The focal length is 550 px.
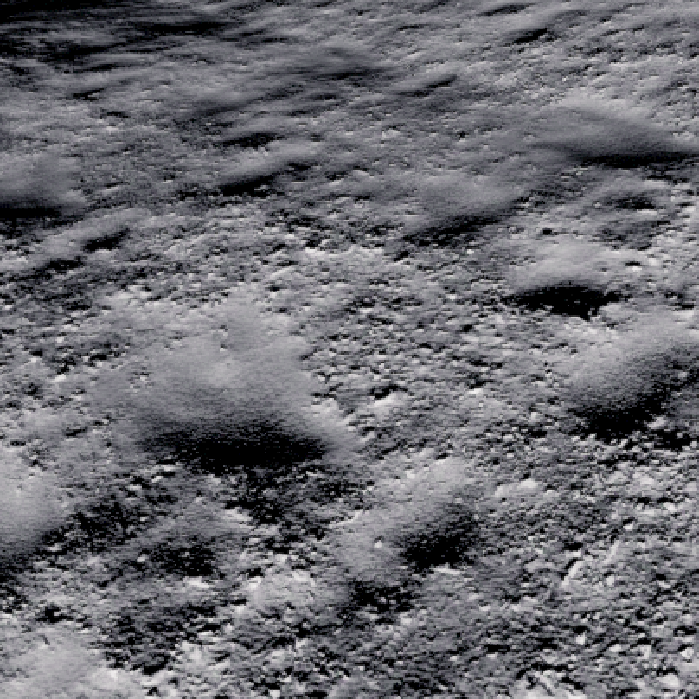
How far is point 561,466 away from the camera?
2.94 metres

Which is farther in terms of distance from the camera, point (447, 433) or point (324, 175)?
point (324, 175)

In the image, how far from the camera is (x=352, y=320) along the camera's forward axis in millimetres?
4081

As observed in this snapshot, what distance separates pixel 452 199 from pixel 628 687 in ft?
12.7

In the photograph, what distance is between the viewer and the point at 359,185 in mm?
5319

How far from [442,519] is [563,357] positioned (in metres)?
1.38

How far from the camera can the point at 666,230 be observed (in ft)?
13.4

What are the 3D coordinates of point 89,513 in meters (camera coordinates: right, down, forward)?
(-1.53, 1.00, 3.39)

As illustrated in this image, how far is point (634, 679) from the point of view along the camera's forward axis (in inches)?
83.7

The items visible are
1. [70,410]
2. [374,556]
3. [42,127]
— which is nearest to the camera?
[374,556]

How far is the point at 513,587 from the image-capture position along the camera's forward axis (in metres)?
2.54

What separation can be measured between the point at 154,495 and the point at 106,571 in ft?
1.60

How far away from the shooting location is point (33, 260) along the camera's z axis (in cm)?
536

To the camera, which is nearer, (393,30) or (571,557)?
(571,557)

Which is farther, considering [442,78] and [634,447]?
[442,78]

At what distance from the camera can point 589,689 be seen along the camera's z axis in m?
2.14

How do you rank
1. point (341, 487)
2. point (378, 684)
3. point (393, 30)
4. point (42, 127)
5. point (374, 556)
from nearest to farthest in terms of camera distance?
1. point (378, 684)
2. point (374, 556)
3. point (341, 487)
4. point (42, 127)
5. point (393, 30)

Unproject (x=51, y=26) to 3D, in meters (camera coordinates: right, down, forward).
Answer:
(-5.09, -5.49, 11.21)

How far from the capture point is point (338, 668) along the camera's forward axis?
247cm

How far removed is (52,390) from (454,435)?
2.87 m

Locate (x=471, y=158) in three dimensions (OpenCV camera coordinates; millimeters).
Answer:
(1172, -1749, 5360)

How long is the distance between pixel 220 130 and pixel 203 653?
18.9 feet

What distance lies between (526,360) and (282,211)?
2704mm
